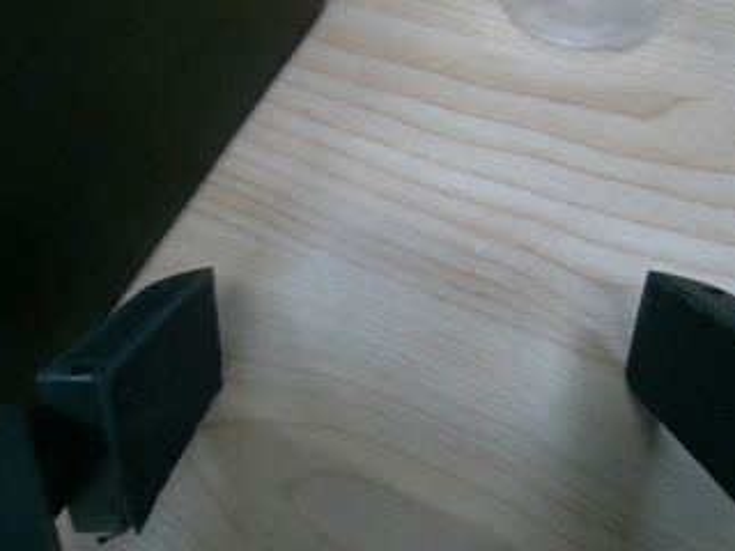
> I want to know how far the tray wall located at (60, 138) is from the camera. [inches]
Roughly 3.2 in.
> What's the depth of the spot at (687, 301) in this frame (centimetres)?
It's roughly 7.5 cm from the lens.
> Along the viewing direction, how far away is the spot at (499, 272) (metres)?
The spot at (499, 272) sits about 0.111 m away.
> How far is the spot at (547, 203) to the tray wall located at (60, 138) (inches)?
That's roughly 4.0 in.
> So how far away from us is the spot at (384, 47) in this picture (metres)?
Estimated at 0.145 m.
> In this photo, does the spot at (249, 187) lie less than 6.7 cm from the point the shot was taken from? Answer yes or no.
No.
